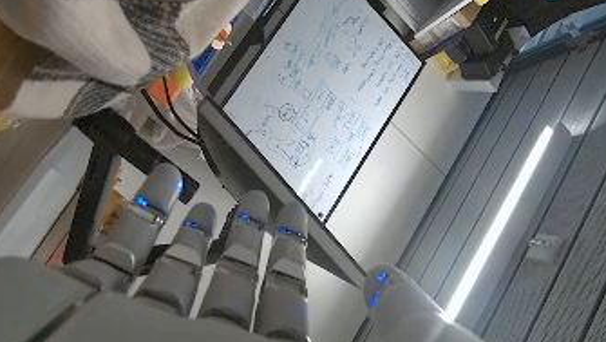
What depth does the camera see the spot at 431,266 at in centimetres? Number only. 229
does the spot at 436,107 sit further than 160 cm away from the lens
Answer yes or no. Yes.
Of the two, the spot at 599,292 and the spot at 500,189, which one is farther back? spot at 500,189
Guess how far the spot at 482,216 is from the lens. Answer in centimetres. Number only. 223
Camera distance of the spot at 539,156 in centimetres? Number only. 204
Estimate the distance from the camera to the spot at 485,22. Answer in centimetres. Number only. 239
Could you work out the distance between the spot at 431,266 and the spot at 539,156 in centimetres? Number only. 77
